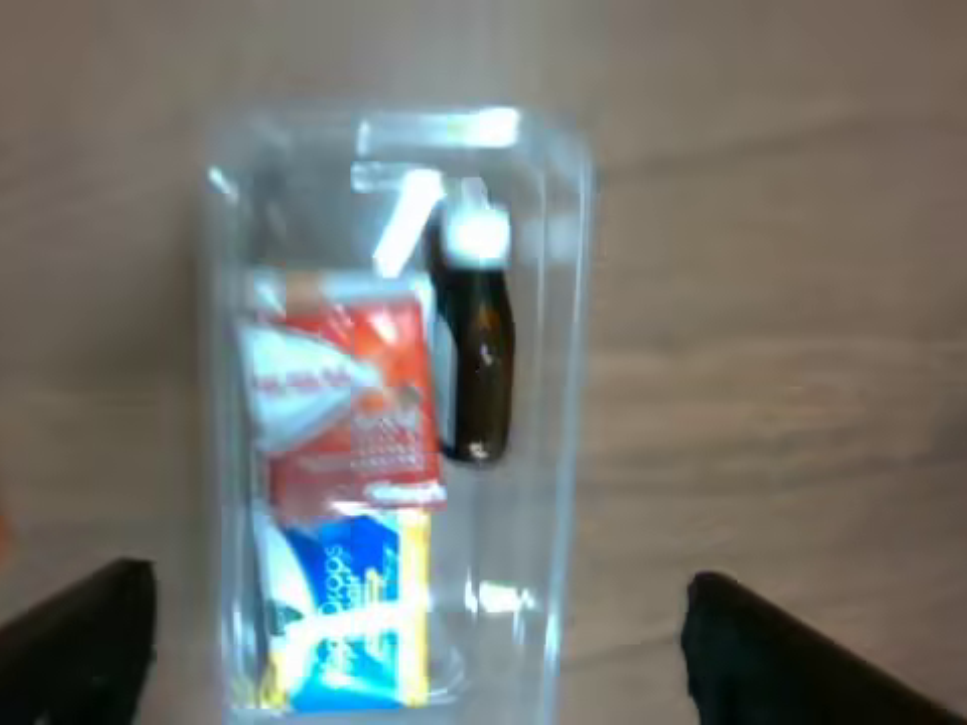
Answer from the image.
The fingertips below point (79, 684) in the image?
No.
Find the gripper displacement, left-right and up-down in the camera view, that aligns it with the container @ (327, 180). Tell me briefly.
Adjust 0.042 meters to the left and 0.015 meters up.
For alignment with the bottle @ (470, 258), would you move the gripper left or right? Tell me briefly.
The bottle @ (470, 258)? right.
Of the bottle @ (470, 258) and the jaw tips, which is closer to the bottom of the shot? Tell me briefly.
The jaw tips are closer to the bottom edge than the bottle @ (470, 258).
